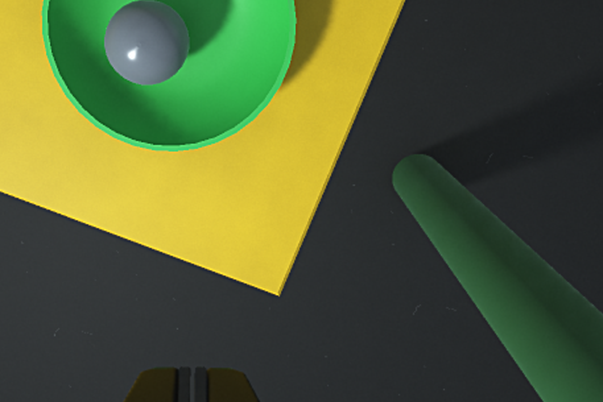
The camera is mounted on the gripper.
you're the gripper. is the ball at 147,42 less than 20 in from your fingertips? Yep
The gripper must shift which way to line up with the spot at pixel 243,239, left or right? Right
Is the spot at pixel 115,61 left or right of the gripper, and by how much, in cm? 4.1 cm left
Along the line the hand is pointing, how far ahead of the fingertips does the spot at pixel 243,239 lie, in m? 0.228 m
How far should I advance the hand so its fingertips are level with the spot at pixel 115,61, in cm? 22.1 cm
